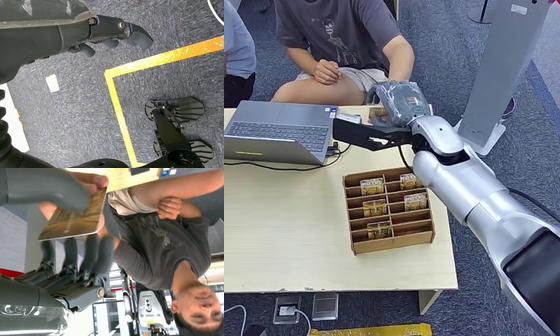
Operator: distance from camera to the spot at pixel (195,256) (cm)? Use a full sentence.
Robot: The distance between the camera and the spot at pixel (195,256) comes out to 64 centimeters.
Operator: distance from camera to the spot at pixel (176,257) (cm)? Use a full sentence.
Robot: The distance between the camera and the spot at pixel (176,257) comes out to 62 centimeters.
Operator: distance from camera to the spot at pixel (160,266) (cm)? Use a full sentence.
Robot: The distance between the camera and the spot at pixel (160,266) comes out to 63 centimeters.
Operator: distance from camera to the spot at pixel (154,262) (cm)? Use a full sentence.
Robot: The distance between the camera and the spot at pixel (154,262) comes out to 63 centimeters.
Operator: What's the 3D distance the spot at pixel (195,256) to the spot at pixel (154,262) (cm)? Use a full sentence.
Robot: The distance from the spot at pixel (195,256) to the spot at pixel (154,262) is 16 centimeters.
